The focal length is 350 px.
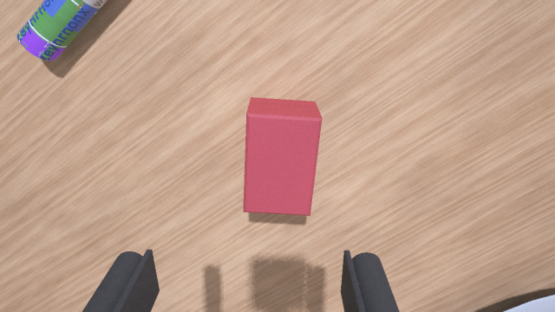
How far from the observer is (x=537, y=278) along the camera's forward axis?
0.244m

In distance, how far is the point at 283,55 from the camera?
0.185 metres

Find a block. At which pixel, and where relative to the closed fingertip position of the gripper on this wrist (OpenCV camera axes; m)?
[280,155], offset (0.010, -0.033, 0.068)

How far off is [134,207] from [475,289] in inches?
9.30

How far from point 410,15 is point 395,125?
58 millimetres

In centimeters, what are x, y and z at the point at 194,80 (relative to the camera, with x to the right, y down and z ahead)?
(-4.4, -4.1, 18.9)

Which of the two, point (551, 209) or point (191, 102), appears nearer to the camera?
point (191, 102)

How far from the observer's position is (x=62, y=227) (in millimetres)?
225

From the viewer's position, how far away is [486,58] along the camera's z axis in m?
0.186

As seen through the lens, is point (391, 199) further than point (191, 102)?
Yes

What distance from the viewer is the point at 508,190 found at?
0.217 metres

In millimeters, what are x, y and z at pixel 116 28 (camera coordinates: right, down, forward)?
(-81, -65, 179)

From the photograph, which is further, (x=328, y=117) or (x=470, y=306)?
(x=470, y=306)

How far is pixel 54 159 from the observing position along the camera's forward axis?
0.207 meters

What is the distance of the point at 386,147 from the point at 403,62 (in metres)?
0.048

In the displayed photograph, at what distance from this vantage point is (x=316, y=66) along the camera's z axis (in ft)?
0.613

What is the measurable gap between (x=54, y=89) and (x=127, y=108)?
39 millimetres

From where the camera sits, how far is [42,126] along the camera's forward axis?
0.199 m
